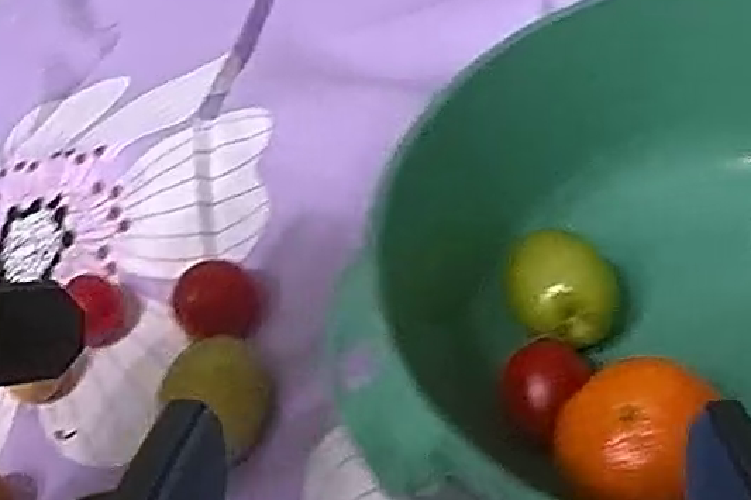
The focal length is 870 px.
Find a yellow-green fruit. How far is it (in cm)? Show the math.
Pixel: (214, 371)
Edges: (182, 353), (265, 424)
Span in pixels = √((265 − 182)² + (424 − 353)²) = 109 px
Physical span ≈ 3.4 cm
Distance from the camera = focal length × physical span / span in pixels = 870 × 3.4 / 109 = 27.1 cm
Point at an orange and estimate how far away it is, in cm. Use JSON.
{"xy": [620, 434], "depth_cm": 20.0}
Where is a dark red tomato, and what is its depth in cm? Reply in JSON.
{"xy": [543, 371], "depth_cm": 23.4}
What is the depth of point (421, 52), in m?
0.396
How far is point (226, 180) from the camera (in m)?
0.335
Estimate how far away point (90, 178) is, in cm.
35.2
